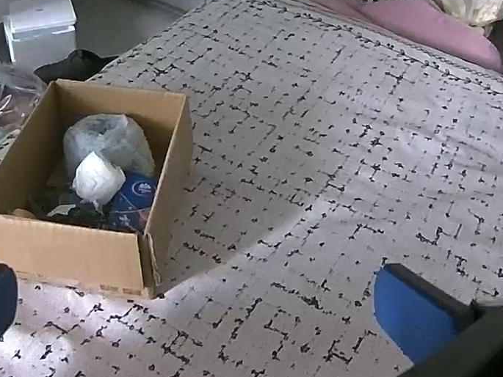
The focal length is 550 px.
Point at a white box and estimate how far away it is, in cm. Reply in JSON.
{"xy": [42, 27], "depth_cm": 148.6}
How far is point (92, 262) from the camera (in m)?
0.448
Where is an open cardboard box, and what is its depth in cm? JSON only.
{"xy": [64, 236], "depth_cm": 43.2}
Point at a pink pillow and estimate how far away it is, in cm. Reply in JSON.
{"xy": [424, 23], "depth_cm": 87.5}
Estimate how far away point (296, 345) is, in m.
0.440
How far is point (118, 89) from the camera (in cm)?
57.9
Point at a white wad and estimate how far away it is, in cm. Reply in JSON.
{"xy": [98, 179], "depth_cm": 51.3}
